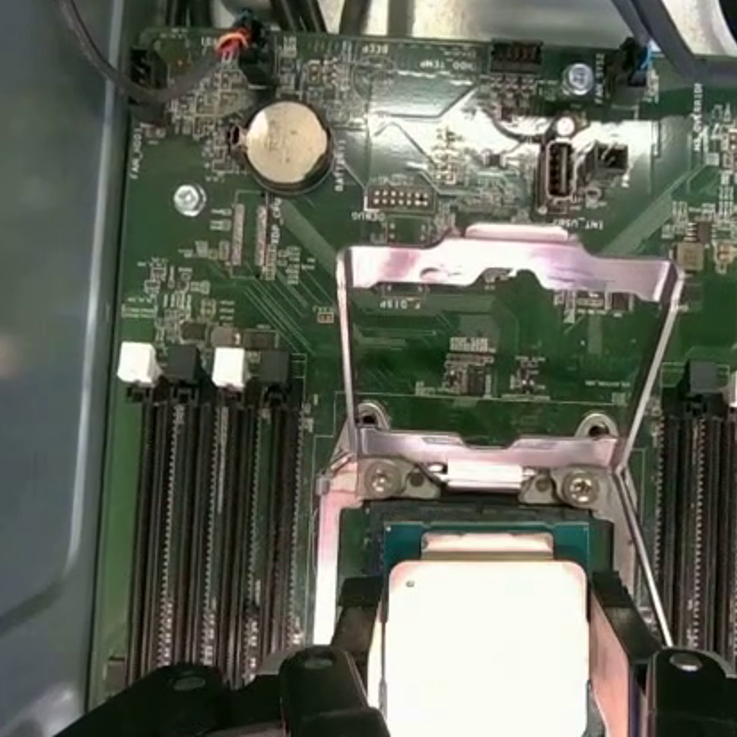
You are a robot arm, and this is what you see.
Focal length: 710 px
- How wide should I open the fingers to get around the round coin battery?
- Approx. 1.9 cm
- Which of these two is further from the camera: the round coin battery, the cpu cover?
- The round coin battery
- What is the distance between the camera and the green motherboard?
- Approx. 17.6 cm
